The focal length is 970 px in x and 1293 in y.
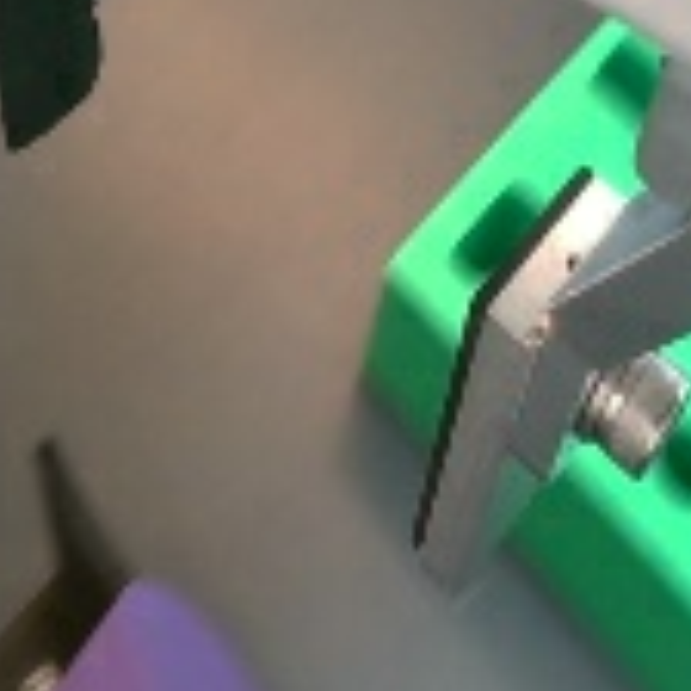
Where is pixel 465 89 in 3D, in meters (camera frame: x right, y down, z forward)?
(0.051, -0.083, 0.446)

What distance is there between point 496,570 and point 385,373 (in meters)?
0.067

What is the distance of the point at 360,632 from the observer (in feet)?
1.099

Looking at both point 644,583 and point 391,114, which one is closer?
point 644,583

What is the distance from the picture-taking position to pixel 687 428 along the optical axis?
1.091 ft

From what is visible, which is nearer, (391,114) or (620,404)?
(620,404)

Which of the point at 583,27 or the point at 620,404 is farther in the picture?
the point at 583,27

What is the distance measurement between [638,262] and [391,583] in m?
0.255

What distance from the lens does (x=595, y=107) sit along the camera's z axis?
0.382 metres

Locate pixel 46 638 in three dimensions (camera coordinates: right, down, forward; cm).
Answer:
(-10.0, 7.3, 30.7)

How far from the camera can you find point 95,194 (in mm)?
392

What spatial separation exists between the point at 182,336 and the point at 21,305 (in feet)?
0.209

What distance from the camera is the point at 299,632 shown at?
1.086ft

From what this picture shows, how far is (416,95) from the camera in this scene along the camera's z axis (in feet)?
1.445

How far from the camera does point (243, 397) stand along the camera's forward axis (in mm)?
365

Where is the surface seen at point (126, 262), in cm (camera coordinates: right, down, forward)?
(-8.8, -2.5, 38.2)

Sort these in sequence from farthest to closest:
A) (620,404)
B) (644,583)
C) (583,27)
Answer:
(583,27)
(644,583)
(620,404)

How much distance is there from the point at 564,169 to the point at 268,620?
161mm

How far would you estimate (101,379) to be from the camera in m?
0.359

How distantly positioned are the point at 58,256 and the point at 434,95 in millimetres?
174

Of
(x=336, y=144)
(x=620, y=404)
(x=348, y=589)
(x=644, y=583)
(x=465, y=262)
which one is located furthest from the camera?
(x=336, y=144)

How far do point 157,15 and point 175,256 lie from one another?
0.100 m

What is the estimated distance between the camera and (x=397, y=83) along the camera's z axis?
44.2 cm
